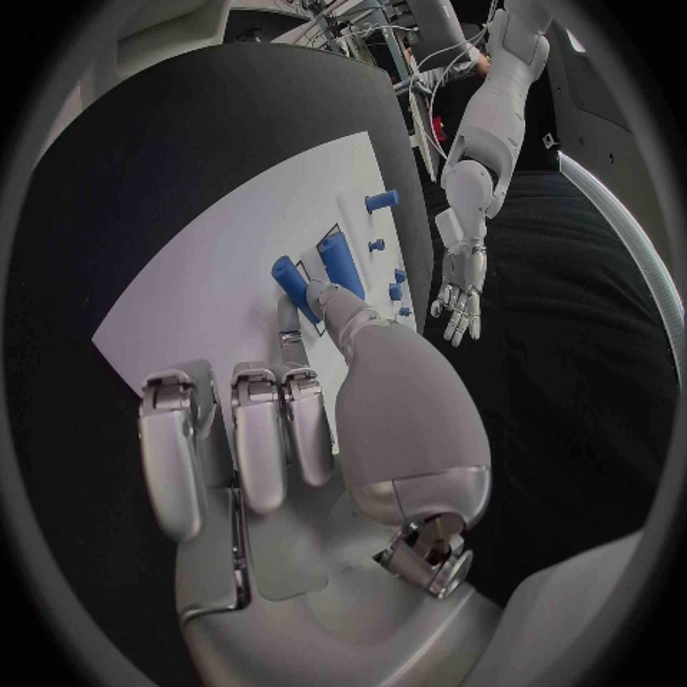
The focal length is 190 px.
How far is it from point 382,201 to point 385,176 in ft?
0.44

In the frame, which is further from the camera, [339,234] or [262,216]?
[339,234]

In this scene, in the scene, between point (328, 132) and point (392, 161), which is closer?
point (328, 132)

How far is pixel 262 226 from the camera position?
127 millimetres

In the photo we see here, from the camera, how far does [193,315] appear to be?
0.314 ft

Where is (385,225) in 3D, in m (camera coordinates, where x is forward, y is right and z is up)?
(0.286, 0.076, 0.154)

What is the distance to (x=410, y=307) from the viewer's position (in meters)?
0.42

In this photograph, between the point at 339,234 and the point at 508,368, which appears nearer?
the point at 339,234

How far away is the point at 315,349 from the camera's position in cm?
17.8

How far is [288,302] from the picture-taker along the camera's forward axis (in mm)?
132

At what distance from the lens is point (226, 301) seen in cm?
11.2

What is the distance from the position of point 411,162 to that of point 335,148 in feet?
1.42

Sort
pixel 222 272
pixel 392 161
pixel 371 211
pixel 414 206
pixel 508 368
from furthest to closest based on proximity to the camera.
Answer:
pixel 508 368 > pixel 414 206 > pixel 392 161 > pixel 371 211 > pixel 222 272

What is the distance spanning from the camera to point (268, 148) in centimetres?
12.2

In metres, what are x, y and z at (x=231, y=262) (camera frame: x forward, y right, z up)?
(0.112, -0.071, 0.043)

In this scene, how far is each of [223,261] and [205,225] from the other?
2.3 centimetres

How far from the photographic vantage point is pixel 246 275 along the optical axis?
121 mm

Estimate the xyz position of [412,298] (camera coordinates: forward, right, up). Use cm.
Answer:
(44.9, 18.3, 8.9)

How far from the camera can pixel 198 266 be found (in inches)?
3.75

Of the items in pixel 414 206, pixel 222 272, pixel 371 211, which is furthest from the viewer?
pixel 414 206

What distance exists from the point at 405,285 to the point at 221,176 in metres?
0.37

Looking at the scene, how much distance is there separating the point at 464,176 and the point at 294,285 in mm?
311

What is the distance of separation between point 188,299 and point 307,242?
0.345 feet
